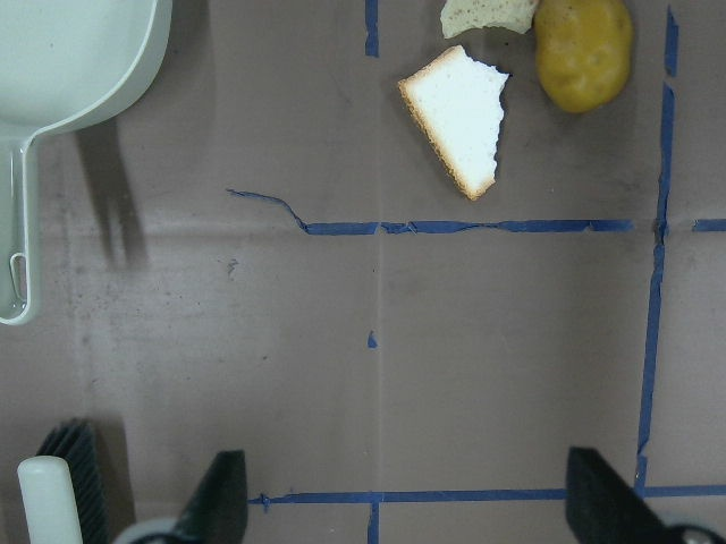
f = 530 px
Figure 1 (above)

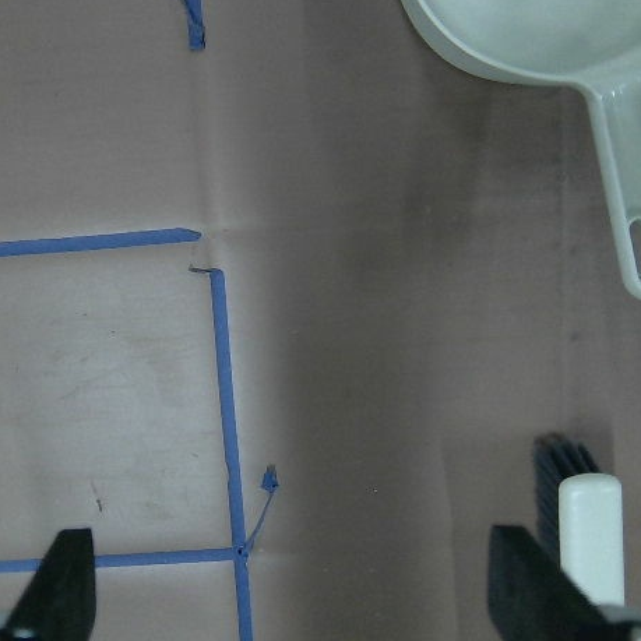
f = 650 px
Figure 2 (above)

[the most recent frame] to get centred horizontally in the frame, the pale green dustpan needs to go left.
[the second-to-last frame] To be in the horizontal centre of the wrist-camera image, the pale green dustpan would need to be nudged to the right.
